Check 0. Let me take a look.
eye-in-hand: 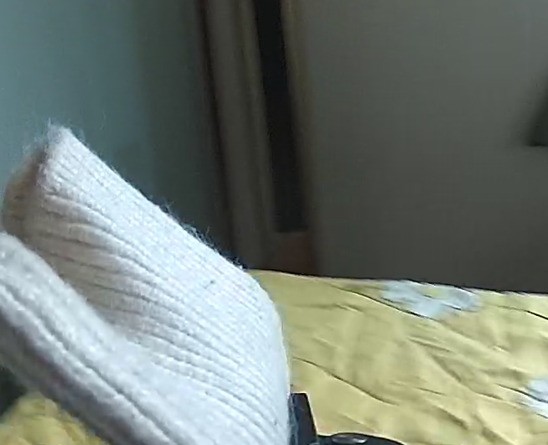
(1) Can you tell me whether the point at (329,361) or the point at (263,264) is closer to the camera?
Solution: the point at (329,361)
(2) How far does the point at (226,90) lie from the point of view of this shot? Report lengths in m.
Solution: 1.46 meters
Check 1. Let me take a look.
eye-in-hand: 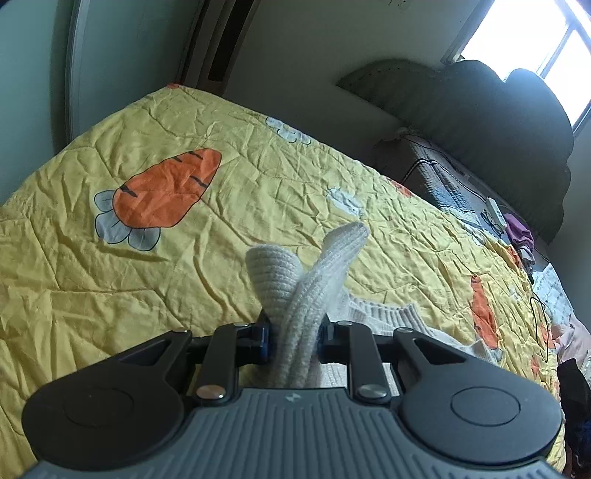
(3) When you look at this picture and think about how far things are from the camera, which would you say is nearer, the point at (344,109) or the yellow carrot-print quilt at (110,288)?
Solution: the yellow carrot-print quilt at (110,288)
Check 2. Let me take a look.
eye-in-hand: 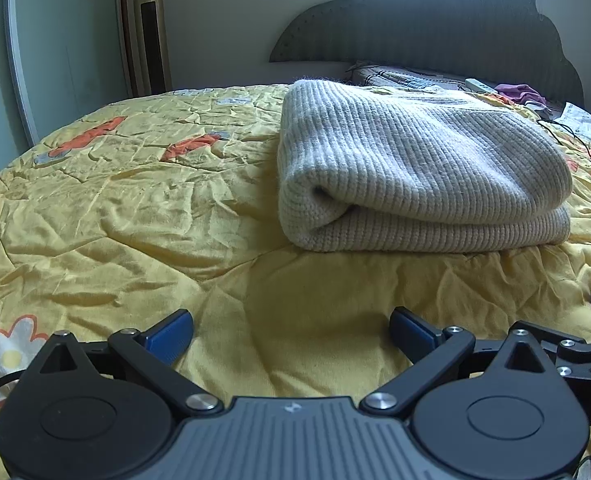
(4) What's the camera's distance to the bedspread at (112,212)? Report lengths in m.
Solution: 0.23 meters
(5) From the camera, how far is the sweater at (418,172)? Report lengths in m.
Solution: 0.17 meters
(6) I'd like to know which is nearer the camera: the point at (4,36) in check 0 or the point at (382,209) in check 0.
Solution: the point at (4,36) in check 0
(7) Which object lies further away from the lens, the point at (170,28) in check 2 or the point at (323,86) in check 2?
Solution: the point at (170,28) in check 2
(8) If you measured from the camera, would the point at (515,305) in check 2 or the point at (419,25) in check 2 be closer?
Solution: the point at (515,305) in check 2
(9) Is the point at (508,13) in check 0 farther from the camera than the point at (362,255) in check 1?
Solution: yes
